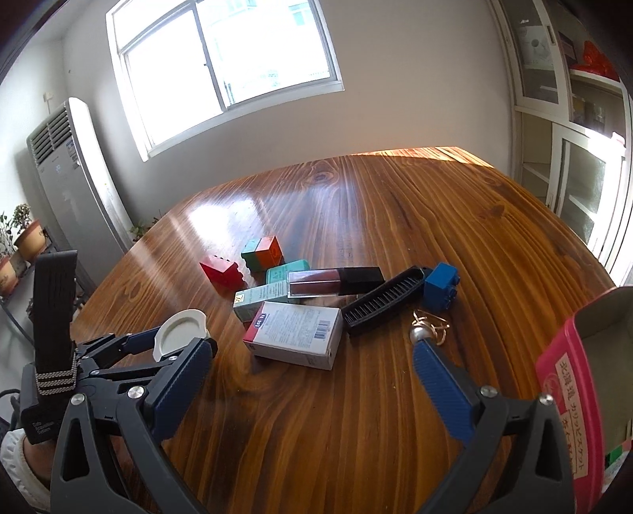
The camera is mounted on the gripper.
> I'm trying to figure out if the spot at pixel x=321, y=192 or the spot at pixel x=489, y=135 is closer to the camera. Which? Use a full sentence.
Out of the spot at pixel x=321, y=192 and the spot at pixel x=489, y=135, closest to the camera is the spot at pixel x=321, y=192.
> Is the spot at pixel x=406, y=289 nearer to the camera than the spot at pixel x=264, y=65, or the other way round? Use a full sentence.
Between the spot at pixel x=264, y=65 and the spot at pixel x=406, y=289, the one more in the foreground is the spot at pixel x=406, y=289.
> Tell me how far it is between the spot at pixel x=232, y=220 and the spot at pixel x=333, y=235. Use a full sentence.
The segment joining the spot at pixel x=232, y=220 and the spot at pixel x=333, y=235 has a length of 24.4 centimeters.
